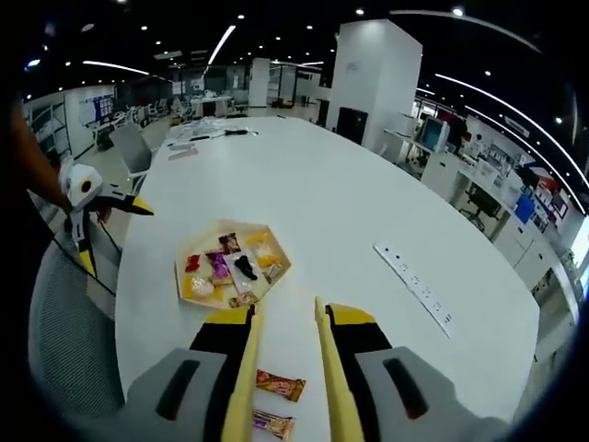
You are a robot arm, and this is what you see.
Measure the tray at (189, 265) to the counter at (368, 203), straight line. 527 mm
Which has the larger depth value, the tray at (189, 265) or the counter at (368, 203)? the counter
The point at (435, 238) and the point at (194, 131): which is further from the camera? the point at (194, 131)
